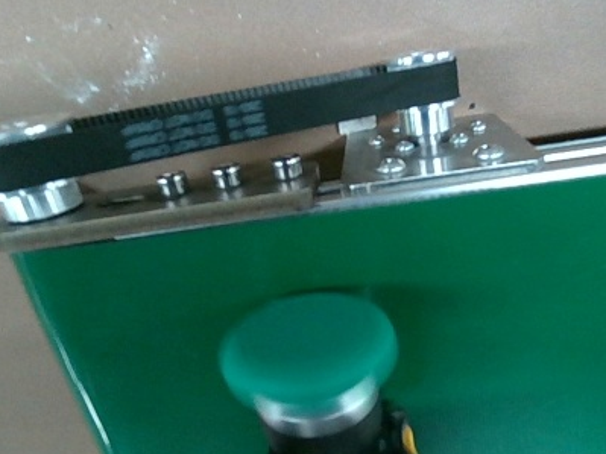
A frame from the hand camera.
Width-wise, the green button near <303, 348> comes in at 0.04 metres.
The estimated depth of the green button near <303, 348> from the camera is 0.14 metres.
